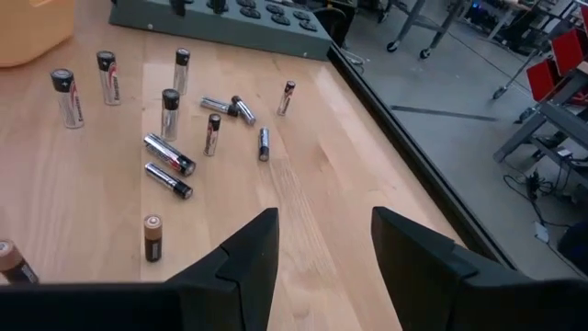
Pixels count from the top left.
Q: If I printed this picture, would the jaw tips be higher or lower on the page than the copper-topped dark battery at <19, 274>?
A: higher
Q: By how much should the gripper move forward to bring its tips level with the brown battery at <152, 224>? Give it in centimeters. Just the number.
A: 5.5
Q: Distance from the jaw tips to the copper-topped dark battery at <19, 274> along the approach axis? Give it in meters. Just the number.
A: 0.028
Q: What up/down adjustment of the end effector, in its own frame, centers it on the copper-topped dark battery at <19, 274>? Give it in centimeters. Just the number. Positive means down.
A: 5.1
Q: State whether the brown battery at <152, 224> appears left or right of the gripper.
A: left
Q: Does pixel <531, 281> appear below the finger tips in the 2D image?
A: yes
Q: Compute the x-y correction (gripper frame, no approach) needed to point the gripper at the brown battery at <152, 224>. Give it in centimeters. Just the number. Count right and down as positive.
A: (-9.4, 3.7)
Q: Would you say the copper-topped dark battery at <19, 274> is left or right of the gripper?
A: left
